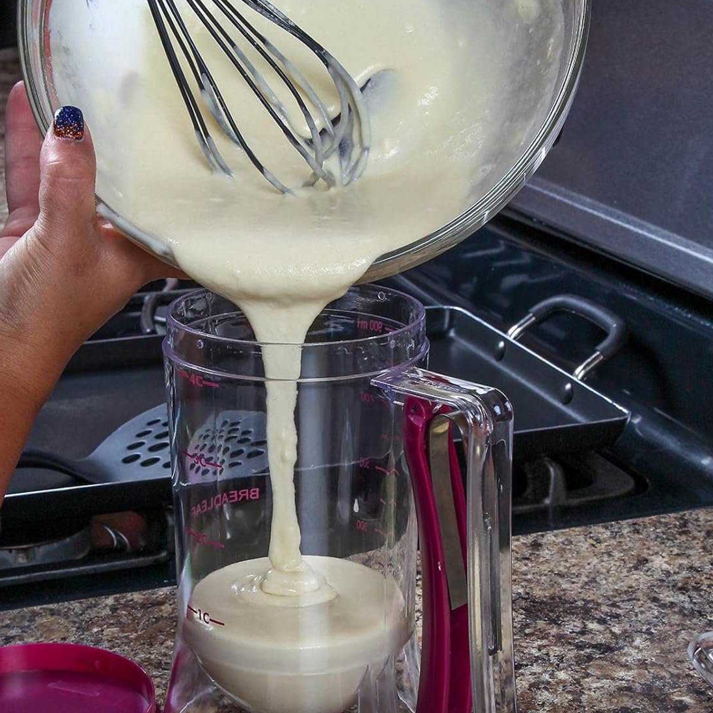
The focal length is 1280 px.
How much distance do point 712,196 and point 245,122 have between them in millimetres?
436

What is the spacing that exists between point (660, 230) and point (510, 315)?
25 centimetres

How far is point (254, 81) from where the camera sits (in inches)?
24.4

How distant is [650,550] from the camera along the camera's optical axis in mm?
813

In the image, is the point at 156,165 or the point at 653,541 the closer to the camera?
the point at 156,165

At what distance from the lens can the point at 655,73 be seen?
98cm

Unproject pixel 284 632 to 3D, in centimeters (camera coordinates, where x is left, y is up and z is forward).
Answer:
(3, -12, 58)

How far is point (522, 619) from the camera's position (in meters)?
0.73

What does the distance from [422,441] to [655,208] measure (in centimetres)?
50

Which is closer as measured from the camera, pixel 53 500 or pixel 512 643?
pixel 512 643

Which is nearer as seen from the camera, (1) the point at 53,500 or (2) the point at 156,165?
(2) the point at 156,165

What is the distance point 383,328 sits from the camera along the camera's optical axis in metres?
0.63

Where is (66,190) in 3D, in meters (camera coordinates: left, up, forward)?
(0.13, 0.07, 0.57)

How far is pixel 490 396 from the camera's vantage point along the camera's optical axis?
0.54m

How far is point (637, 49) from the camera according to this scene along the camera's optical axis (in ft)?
3.26

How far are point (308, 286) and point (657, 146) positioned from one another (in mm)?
483

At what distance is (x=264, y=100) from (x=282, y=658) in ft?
0.85

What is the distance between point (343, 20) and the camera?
62 cm

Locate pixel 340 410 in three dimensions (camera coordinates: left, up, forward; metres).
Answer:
(0.01, -0.02, 0.58)

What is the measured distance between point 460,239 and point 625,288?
44 cm

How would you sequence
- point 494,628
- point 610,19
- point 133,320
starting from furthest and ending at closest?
point 133,320 > point 610,19 > point 494,628

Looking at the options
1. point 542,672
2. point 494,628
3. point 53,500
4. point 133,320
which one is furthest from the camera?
point 133,320

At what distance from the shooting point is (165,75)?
2.07 feet
